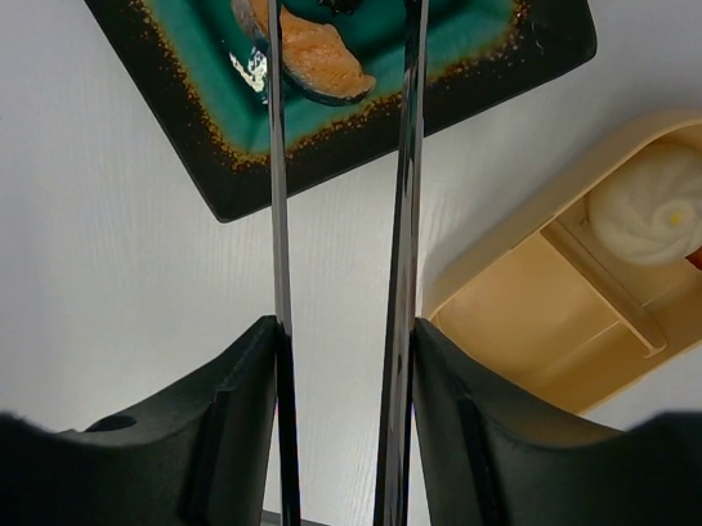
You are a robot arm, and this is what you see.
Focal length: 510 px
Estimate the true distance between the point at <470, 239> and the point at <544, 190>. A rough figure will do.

Roughly 47 mm.

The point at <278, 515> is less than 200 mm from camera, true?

No.

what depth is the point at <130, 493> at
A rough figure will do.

Roughly 51 mm.

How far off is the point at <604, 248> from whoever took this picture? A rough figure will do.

Roughly 271 mm.

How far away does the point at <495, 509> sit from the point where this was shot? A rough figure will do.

Roughly 64 mm.

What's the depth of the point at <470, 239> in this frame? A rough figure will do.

Roughly 284 mm.

